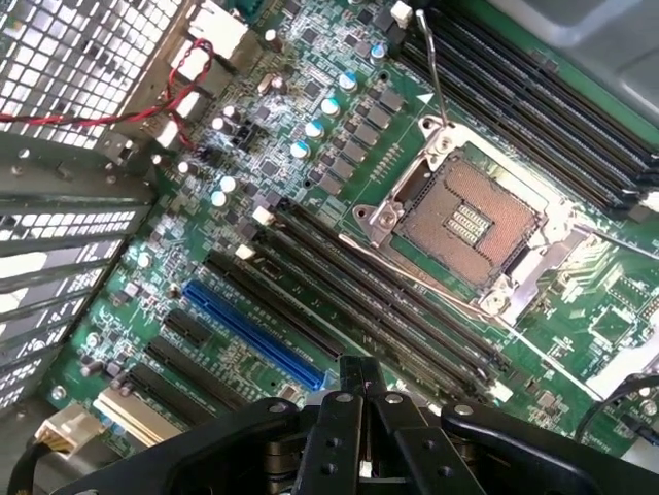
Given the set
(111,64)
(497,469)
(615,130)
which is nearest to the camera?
(497,469)

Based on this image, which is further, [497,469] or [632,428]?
[632,428]

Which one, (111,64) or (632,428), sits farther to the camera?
(632,428)

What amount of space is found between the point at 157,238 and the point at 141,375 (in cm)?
7.7

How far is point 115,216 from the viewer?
19.7 centimetres

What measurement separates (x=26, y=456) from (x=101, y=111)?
167mm

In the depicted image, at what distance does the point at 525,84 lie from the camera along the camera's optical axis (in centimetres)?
19.6

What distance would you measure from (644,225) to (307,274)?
0.563 ft

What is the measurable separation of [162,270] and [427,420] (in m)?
0.175

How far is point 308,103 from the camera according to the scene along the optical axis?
210mm

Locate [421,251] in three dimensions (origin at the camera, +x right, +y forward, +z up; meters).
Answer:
(0.048, 0.212, 0.001)

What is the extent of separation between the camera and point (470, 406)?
0.106m

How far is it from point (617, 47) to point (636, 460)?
207 mm

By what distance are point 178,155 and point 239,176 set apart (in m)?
0.036

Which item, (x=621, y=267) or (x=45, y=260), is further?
(x=621, y=267)

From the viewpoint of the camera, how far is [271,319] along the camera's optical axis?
22.5 cm

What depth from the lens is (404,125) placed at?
0.677 feet

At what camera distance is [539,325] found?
21.1 centimetres

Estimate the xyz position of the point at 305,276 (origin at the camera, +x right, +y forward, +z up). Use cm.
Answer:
(-1.3, 21.9, -1.3)

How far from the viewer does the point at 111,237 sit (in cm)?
20.7

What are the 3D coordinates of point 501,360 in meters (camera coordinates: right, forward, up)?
(0.087, 0.204, -0.055)

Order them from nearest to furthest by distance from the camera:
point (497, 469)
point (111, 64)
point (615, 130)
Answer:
point (497, 469), point (111, 64), point (615, 130)

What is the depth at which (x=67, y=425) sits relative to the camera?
0.731 feet
